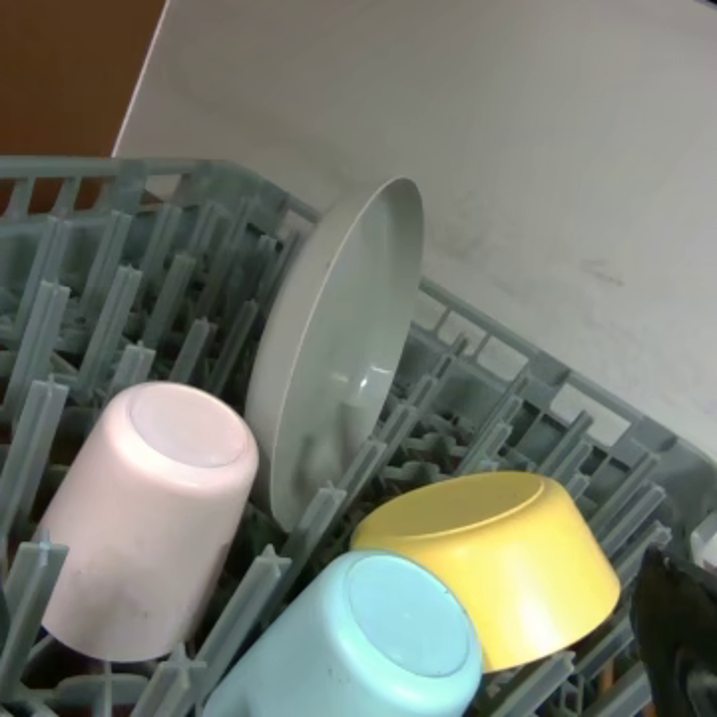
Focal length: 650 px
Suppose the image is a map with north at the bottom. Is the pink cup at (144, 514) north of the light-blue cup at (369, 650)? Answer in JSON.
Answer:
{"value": "no"}
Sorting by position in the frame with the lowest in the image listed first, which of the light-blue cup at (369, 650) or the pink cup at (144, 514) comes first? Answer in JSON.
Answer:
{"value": "the light-blue cup"}
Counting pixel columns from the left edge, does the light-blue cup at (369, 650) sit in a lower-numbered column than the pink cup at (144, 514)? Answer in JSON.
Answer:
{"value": "no"}
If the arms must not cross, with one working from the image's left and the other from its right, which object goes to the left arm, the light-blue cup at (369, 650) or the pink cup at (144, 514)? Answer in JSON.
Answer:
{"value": "the pink cup"}
